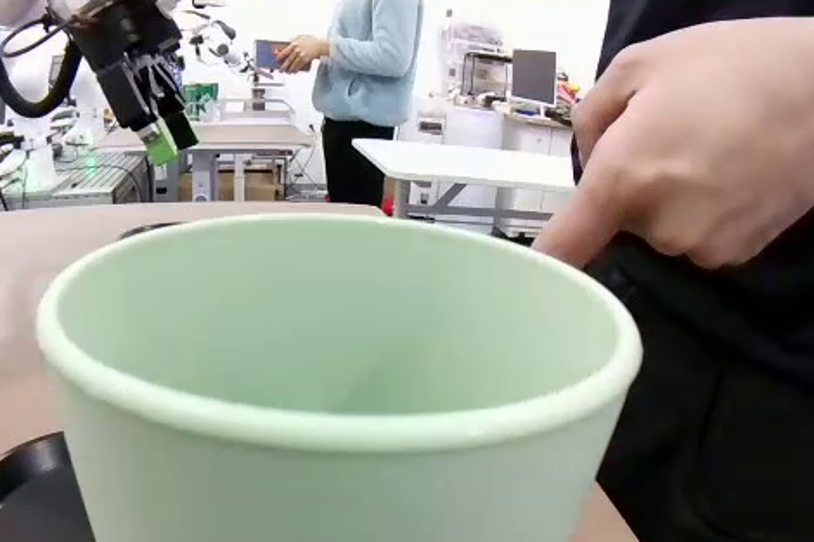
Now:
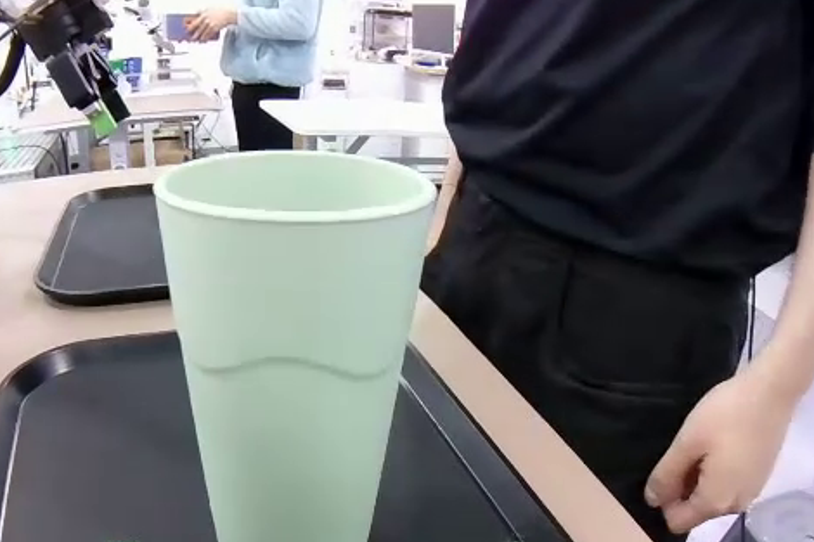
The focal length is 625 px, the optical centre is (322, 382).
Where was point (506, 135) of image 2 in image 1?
hidden
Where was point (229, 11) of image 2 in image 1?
[321, 41]
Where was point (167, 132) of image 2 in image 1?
[258, 164]
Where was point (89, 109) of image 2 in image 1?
[144, 132]
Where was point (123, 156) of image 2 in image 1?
[206, 187]
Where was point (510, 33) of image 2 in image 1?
hidden
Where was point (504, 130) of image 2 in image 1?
hidden
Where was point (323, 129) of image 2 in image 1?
[416, 173]
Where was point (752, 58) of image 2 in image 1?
out of view
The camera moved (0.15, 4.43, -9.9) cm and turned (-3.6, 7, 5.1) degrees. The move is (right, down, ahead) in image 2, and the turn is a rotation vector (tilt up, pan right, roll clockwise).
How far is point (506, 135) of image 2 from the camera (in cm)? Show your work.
In image 1: hidden, so can't triangulate
Depth: about 43.9 cm
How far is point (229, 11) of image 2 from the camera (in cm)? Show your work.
In image 1: (321, 41)
Lens distortion: too large to triangulate
Depth: about 179.2 cm
